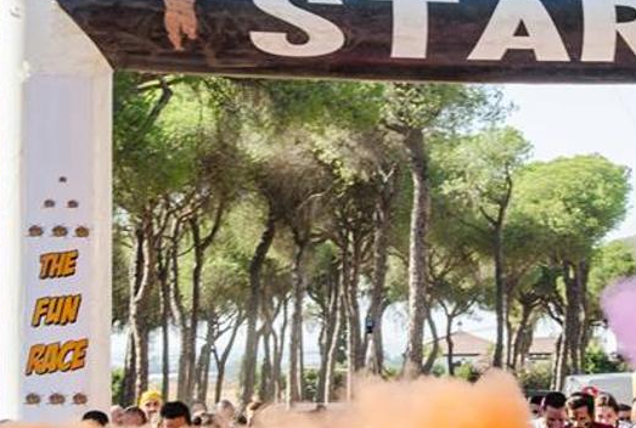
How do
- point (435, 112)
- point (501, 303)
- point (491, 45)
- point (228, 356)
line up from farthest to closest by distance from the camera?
1. point (228, 356)
2. point (501, 303)
3. point (435, 112)
4. point (491, 45)

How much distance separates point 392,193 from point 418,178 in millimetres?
4889

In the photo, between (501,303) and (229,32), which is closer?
(229,32)

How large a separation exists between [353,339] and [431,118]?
10036 mm

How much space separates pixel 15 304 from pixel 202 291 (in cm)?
4128

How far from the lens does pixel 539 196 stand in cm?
5069

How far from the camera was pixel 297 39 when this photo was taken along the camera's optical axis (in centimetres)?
1170

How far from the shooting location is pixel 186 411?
30.5 feet

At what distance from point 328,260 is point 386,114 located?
53.8ft

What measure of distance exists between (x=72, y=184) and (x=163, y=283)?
25242 mm

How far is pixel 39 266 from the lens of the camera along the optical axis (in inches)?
437

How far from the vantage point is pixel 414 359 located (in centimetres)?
3173

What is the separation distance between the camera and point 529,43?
12.0 m

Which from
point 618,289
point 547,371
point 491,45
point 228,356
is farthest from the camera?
point 547,371

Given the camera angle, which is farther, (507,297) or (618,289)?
(507,297)

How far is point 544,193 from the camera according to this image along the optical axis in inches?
1996

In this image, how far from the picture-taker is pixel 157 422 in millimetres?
10533

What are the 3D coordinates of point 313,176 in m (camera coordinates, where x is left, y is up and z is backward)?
(0.13, 1.02, -38.65)

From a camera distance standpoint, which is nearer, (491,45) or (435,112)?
(491,45)

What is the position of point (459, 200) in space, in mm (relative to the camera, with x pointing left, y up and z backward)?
(-4642, 452, -45729)

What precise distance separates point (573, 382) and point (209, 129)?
13000 millimetres

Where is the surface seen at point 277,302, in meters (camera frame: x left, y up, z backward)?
(1.53, -3.37, -52.77)

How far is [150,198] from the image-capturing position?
101 feet
